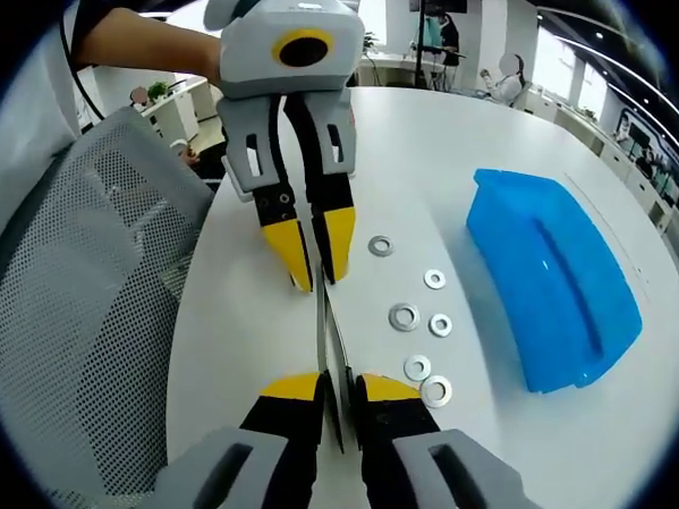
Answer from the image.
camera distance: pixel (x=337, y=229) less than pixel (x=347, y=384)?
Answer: no
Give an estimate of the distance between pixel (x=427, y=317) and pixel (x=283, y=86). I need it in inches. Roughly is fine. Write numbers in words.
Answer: six inches
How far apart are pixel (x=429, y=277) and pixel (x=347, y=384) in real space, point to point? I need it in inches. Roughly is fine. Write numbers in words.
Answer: four inches
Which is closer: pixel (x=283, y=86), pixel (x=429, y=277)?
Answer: pixel (x=283, y=86)
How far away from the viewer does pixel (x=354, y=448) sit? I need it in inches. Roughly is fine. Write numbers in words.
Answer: four inches
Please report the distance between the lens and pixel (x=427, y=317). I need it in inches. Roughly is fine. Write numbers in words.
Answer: six inches
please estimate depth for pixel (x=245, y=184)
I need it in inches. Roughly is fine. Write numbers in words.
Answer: five inches
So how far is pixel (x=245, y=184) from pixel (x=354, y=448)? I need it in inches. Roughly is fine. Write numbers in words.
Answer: six inches
